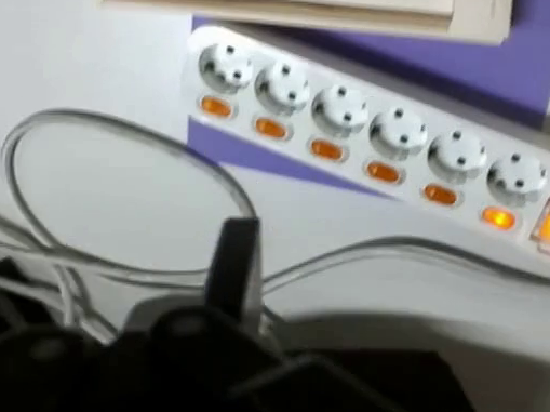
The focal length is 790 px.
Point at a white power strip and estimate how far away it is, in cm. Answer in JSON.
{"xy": [520, 186], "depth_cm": 53.5}
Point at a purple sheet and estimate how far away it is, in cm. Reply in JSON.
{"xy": [500, 75], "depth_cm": 53.6}
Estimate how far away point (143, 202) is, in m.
0.646
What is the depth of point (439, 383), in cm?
61.7
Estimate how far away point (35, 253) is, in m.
0.684
